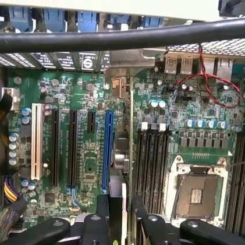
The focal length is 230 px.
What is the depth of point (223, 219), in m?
0.293
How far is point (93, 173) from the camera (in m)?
0.275
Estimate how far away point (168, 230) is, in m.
0.101
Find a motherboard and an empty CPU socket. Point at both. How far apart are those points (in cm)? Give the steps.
Motherboard: at (84, 169), depth: about 27.4 cm
Empty CPU socket: at (198, 195), depth: about 28.6 cm
Offset in the image plane: about 14.5 cm
Depth offset = 28.6 - 27.4 = 1.2 cm
Total distance = sqrt(offset in the image plane^2 + depth offset^2) = sqrt(14.5^2 + 1.2^2) = 14.5 cm
